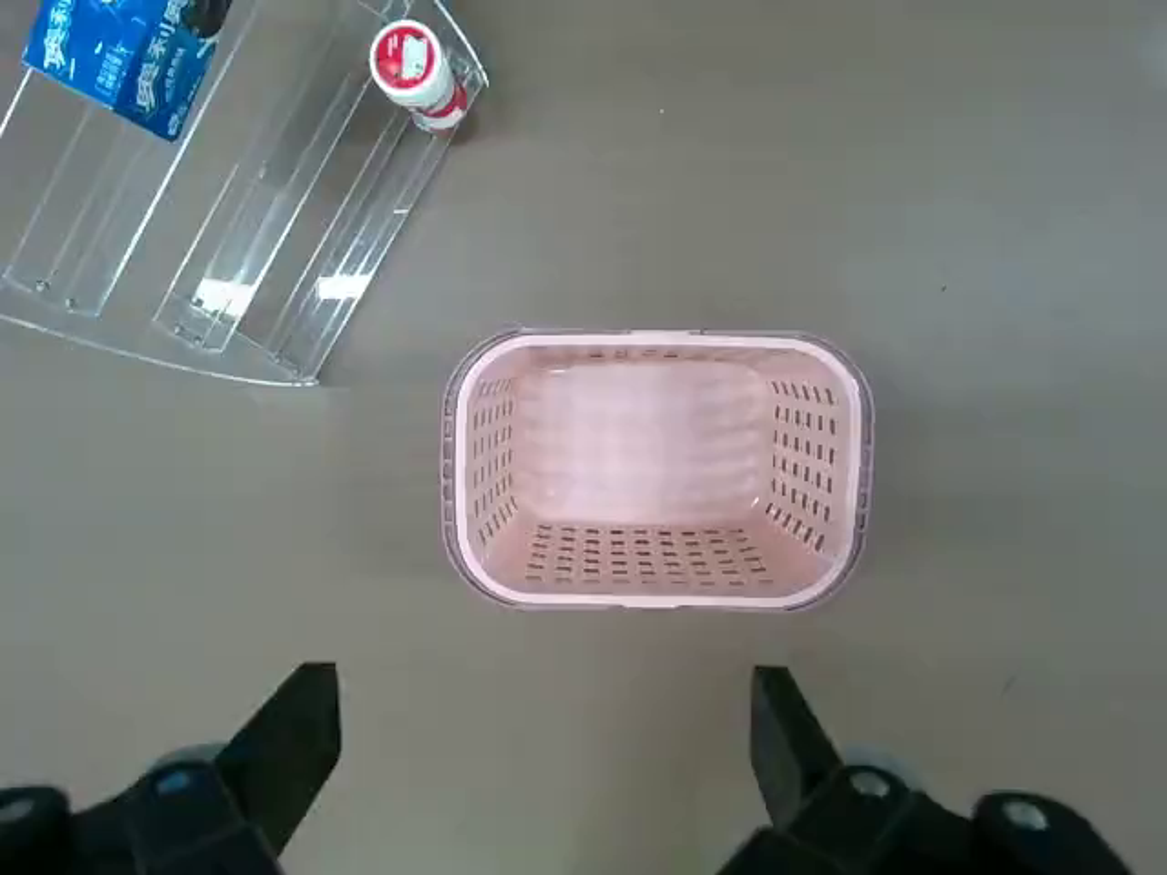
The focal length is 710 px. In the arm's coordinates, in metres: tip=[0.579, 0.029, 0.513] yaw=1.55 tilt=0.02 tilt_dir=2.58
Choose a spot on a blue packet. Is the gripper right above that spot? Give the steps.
Blue packet: at (135, 55)
Spot straight below the gripper: (582, 439)
Error right in the image ≈ -0.237 m
Error up in the image ≈ 0.238 m
Image right, in the arm's axes = (cos(yaw), sin(yaw)) = (cos(1.55), sin(1.55)) = (0.021, 1.000)
Image up, in the arm's axes = (-sin(yaw), cos(yaw)) = (-1.000, 0.021)
Move = error right * image right + error up * image up = -0.237 * (0.021, 1.000) + 0.238 * (-1.000, 0.021) = (-0.243, -0.232) m
New position = tip + move = (0.579, 0.029) + (-0.243, -0.232) = (0.336, -0.203) m
Length of the move = sqrt((-0.243)^2 + (-0.232)^2) = 0.336 m
Lined up (within 0.02 m)? 0.336 >= 0.02, so no
